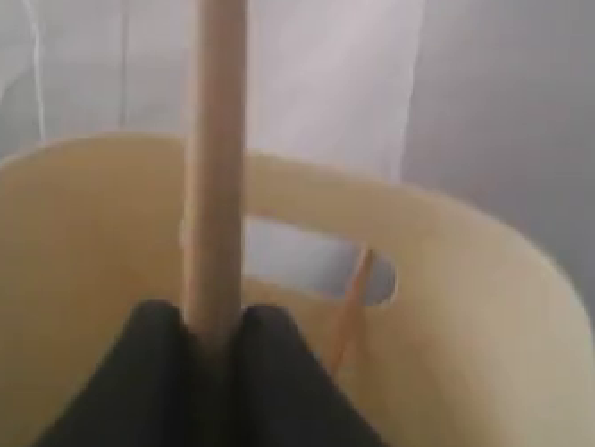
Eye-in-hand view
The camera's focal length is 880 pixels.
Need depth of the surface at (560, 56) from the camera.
~39.8 centimetres.

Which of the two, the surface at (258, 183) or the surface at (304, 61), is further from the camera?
The surface at (304, 61).

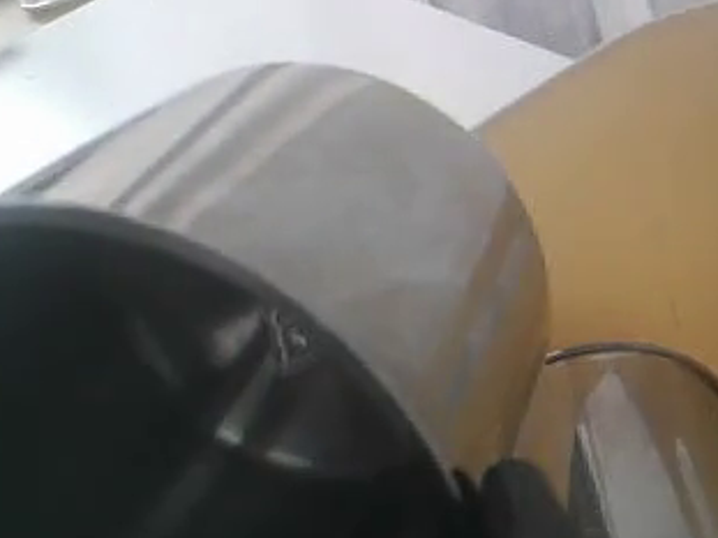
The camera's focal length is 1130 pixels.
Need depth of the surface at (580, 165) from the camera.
~32.8 centimetres.

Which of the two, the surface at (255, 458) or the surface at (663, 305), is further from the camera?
The surface at (663, 305).

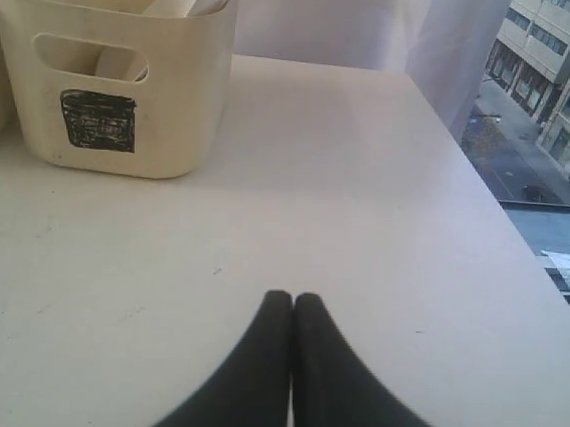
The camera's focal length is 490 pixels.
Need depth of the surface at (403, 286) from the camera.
~36.5 centimetres.

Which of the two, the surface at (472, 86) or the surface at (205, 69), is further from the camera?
The surface at (472, 86).

